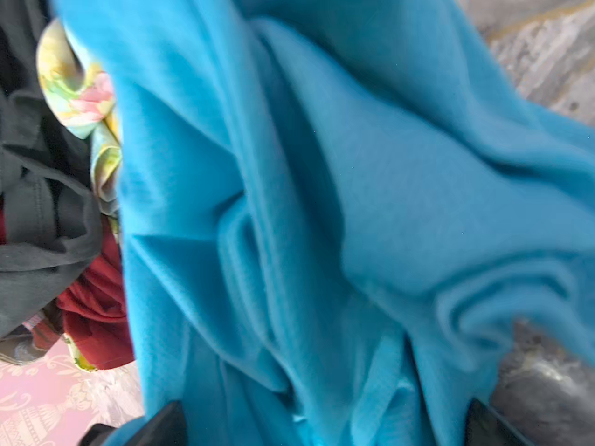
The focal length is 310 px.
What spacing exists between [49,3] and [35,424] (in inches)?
33.14

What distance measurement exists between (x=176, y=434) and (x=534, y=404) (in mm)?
114

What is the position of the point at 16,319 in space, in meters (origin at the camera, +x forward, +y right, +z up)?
(0.275, -0.233, -0.076)

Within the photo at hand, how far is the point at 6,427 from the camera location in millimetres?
686

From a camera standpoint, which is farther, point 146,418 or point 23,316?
point 23,316

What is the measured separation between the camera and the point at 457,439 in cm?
8.0

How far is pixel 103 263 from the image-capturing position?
12.30 inches

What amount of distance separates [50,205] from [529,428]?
1.123 feet

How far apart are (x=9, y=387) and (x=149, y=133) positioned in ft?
3.178

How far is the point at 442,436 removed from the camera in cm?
7.9

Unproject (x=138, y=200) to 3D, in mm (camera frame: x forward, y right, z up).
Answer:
(79, -38, 5)

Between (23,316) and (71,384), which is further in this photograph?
(71,384)

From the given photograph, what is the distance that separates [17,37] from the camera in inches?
8.86

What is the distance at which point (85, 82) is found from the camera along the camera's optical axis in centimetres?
21.0

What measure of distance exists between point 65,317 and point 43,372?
2.123 feet

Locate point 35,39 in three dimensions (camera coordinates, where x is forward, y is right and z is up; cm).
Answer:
(22.6, -17.2, 11.3)

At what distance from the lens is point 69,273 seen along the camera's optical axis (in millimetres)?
277

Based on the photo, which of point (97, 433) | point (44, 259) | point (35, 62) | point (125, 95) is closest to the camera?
point (125, 95)

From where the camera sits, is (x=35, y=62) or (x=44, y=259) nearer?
(x=35, y=62)

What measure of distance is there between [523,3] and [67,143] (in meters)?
0.298

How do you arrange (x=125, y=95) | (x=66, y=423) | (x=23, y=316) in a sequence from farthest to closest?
(x=66, y=423)
(x=23, y=316)
(x=125, y=95)

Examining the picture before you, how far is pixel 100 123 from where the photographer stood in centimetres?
25.4

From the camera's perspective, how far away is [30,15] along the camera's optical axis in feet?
0.713
